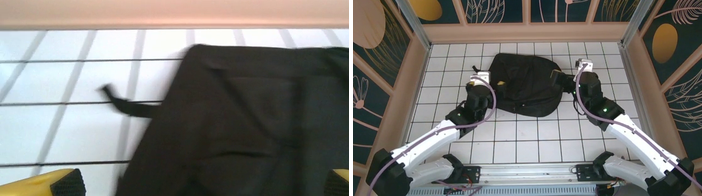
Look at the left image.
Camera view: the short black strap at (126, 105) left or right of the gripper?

left

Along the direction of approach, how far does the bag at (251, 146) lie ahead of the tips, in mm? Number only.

126

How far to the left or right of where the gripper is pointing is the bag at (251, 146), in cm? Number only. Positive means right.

+4.9

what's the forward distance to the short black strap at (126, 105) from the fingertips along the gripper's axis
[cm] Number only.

25.7

